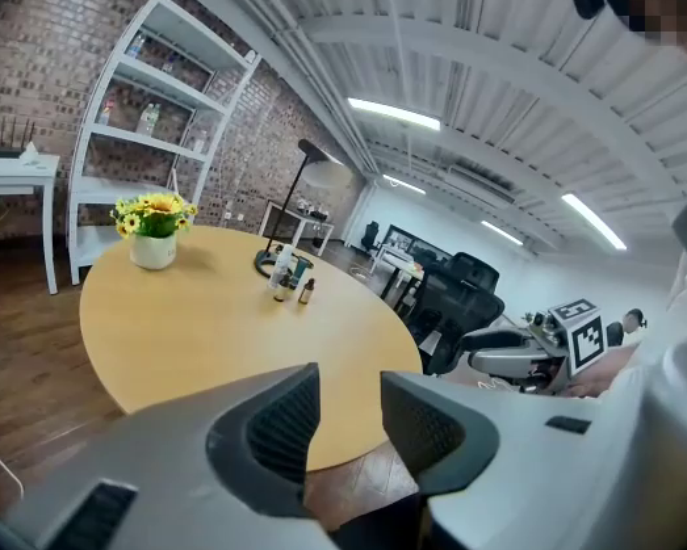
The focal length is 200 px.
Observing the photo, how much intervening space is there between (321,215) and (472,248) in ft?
13.045

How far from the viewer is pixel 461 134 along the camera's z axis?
2419mm

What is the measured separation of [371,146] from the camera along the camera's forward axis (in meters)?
4.413

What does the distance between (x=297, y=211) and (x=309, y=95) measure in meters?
1.956

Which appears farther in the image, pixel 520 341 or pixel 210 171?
pixel 210 171

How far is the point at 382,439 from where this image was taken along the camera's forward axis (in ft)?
0.927

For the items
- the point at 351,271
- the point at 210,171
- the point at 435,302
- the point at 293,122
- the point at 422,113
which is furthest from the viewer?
the point at 351,271

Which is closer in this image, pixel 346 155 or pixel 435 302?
pixel 435 302

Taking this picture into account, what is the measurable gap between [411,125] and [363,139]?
126.7 cm

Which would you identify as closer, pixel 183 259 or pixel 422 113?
pixel 183 259

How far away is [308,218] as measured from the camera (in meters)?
3.027

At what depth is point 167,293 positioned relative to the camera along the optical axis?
1.143 ft

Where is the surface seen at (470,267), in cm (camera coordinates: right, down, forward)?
(76.9, -4.3, 107.3)

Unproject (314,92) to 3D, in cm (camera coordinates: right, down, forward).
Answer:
(-47.3, -294.8, 246.6)

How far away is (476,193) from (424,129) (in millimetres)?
1912

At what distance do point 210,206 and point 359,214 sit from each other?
4067 millimetres

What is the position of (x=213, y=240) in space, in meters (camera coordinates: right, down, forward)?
(-0.506, -0.130, 0.683)

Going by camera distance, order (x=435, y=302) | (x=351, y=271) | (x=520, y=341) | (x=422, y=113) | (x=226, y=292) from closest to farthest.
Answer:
1. (x=520, y=341)
2. (x=226, y=292)
3. (x=435, y=302)
4. (x=422, y=113)
5. (x=351, y=271)

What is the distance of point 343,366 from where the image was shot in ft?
1.379

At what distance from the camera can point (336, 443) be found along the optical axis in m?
0.251

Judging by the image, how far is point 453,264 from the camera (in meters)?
1.143

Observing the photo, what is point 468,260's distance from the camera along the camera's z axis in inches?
42.88

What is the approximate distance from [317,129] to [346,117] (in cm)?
57.8
